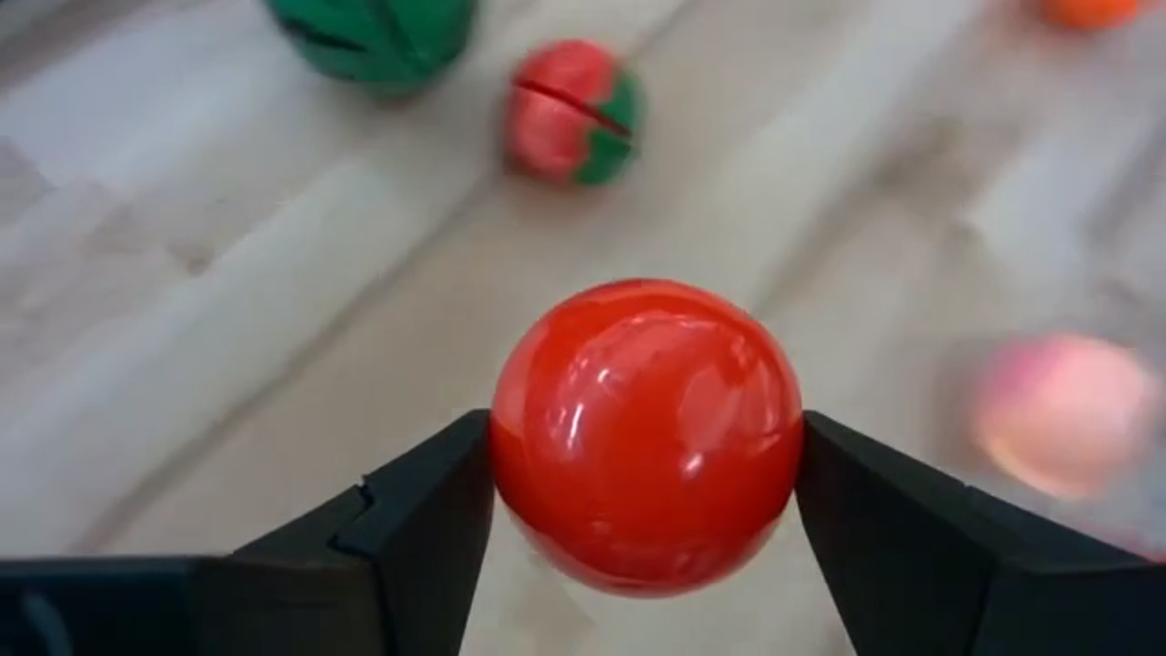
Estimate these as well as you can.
Question: What's the depth to the red ball @ (645,418)? Use inches. Don't use digits.
Answer: Three inches

Question: How wide does the hand have to open to take the red ball @ (645,418)? Use inches. Don't use digits.
Answer: Two inches

